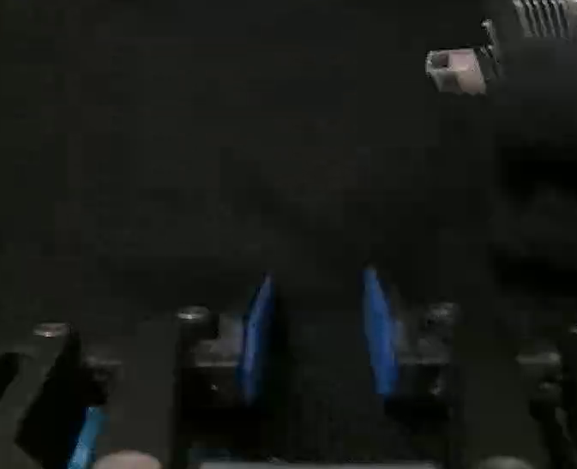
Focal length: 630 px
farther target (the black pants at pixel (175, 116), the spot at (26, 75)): spot at (26, 75)
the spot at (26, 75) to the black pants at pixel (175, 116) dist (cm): 9.1
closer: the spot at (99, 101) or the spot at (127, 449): spot at (127, 449)
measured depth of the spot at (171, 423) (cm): 7.1
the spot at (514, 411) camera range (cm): 7.1
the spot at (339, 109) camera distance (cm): 20.1
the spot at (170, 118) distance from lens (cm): 22.6
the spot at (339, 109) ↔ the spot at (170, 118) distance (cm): 6.4
